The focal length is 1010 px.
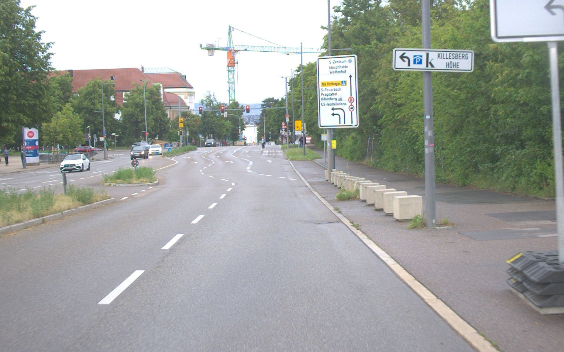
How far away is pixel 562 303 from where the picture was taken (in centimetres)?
906

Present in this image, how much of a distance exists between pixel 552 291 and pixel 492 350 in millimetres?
1575

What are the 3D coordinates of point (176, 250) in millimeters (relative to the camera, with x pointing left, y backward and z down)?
(1652, -15968, 1231)

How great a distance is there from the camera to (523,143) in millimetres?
28523

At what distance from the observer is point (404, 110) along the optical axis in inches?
1793

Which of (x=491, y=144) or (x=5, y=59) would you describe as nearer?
(x=5, y=59)

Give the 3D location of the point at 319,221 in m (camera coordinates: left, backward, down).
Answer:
(-0.89, -22.93, 1.11)

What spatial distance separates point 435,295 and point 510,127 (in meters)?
18.7

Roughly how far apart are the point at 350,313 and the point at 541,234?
7.76 metres

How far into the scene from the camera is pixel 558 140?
1021 inches

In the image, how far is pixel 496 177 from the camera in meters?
30.9

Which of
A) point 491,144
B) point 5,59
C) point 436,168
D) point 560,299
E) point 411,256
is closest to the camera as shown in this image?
point 560,299

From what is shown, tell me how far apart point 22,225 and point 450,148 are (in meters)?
21.8

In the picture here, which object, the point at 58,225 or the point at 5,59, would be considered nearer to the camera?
the point at 58,225

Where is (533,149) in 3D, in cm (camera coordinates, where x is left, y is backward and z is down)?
(-653, -2601, -58)

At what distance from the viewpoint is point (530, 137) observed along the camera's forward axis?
2892cm

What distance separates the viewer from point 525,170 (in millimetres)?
26861

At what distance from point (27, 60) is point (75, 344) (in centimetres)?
2270

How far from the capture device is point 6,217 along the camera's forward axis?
2079 cm

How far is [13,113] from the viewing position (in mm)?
29225

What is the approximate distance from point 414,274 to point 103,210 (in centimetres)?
1557

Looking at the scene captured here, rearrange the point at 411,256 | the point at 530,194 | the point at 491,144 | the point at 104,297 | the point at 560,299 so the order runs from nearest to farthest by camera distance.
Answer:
the point at 560,299, the point at 104,297, the point at 411,256, the point at 530,194, the point at 491,144
